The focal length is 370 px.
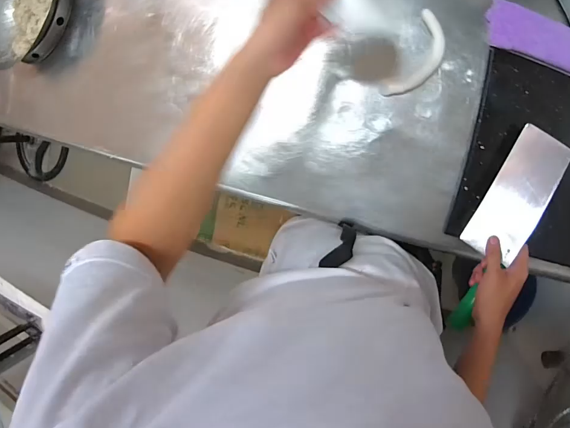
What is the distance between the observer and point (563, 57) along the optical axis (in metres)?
0.443

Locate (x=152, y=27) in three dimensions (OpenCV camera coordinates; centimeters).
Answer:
(-25.2, -34.9, 60.9)

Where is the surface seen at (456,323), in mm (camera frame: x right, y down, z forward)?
(263, 173, 516)

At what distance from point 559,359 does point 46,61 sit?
60.71 inches

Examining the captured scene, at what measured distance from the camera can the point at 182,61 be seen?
608 mm

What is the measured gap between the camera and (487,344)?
1.416ft

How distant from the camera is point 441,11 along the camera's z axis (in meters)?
0.495

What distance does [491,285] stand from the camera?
0.439 m

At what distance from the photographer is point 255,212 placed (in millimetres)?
1443

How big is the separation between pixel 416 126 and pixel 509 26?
0.240 metres

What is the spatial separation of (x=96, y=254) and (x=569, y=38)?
2.391 ft

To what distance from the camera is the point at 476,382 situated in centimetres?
43.8

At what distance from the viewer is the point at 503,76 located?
478 mm

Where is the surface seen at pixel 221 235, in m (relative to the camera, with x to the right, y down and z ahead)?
(-0.263, 0.089, 1.538)

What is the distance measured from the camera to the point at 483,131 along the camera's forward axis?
0.504 metres
